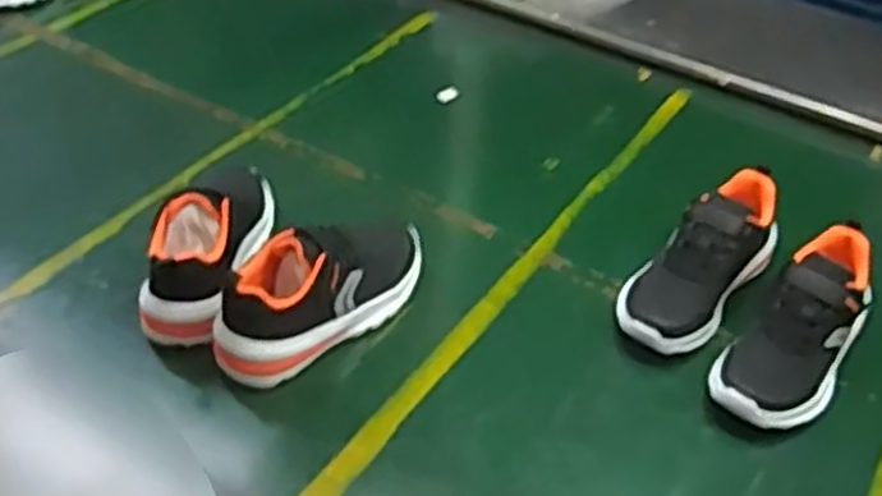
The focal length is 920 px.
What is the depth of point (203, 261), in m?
0.795
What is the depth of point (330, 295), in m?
0.760
